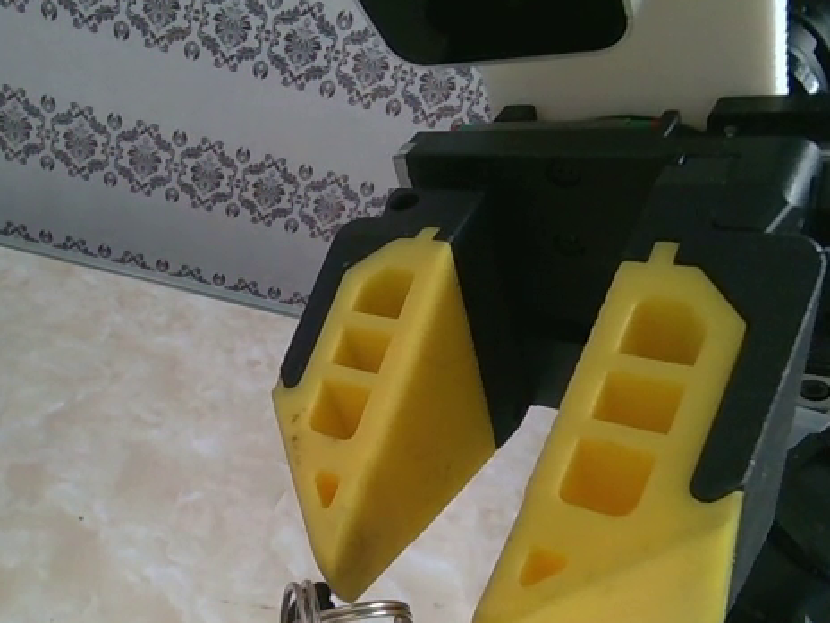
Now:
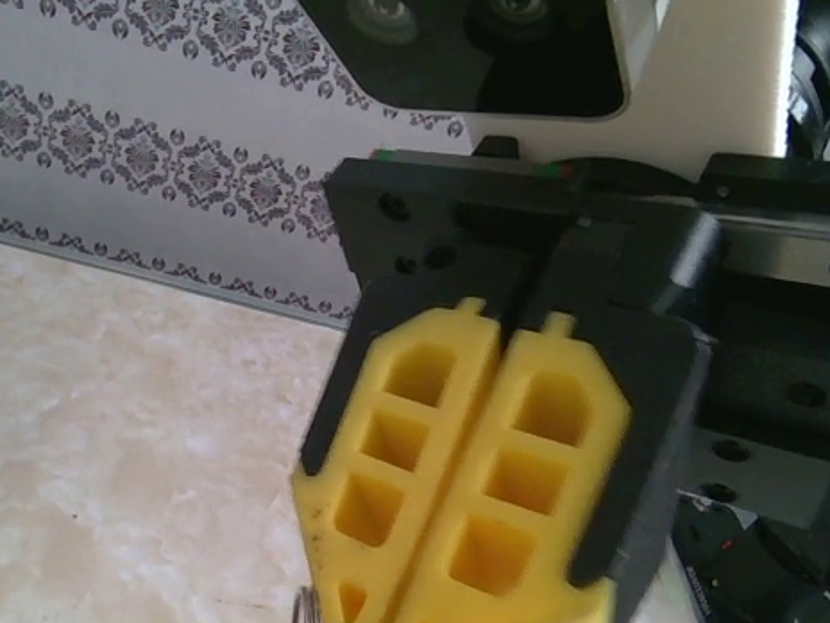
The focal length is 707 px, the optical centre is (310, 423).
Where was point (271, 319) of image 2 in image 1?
[275, 319]
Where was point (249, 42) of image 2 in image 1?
[250, 42]
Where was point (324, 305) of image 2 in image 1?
hidden
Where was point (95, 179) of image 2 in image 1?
[98, 182]
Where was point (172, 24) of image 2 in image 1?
[173, 25]
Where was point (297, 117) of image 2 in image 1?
[299, 116]
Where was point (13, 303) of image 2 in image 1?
[18, 306]
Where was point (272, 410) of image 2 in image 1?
hidden
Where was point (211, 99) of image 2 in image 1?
[213, 100]
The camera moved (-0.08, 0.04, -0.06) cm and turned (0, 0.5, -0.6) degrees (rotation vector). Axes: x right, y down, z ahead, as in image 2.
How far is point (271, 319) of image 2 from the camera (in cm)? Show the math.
In image 1: (275, 319)
Lens distortion: small
Without the rotation = (275, 319) rotated by (0, -0.5, 0.6) degrees = (270, 319)
Parallax in x = 270 - 271 = -1 px, too small to triangulate
Depth by eye ≈ 64.6 cm
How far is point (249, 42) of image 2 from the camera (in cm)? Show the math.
In image 1: (250, 42)
Lens distortion: small
Without the rotation = (250, 42) rotated by (0, -0.5, 0.6) degrees = (248, 41)
Parallax in x = 248 - 249 = -1 px, too small to triangulate
Depth by eye ≈ 59.0 cm
